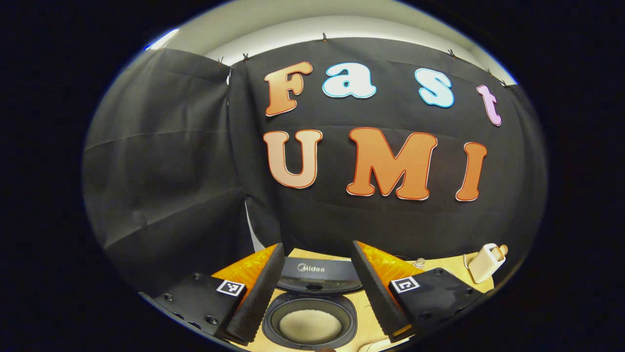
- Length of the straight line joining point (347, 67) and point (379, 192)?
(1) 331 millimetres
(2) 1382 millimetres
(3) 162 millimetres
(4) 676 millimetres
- 4
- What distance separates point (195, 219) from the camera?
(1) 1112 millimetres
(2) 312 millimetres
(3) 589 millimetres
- 3
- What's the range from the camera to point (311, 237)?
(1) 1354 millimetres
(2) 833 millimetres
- 2
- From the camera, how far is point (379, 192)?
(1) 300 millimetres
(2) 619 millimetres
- 2
